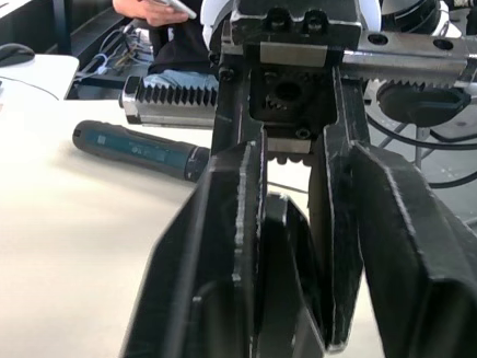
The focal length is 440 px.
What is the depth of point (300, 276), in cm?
8.1
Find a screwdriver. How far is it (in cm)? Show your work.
Location: (183, 161)
Endpoints: (136, 164), (144, 133)
Apparent size = sqrt((144 - 136)**2 + (164 - 133)**2) = 32 px
Real size ~ 3.2 cm
Distance = focal length * real size / apparent size = 440 * 3.2 / 32 = 44.0 cm
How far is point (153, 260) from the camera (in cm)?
6.4
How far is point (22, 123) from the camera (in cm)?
50.9
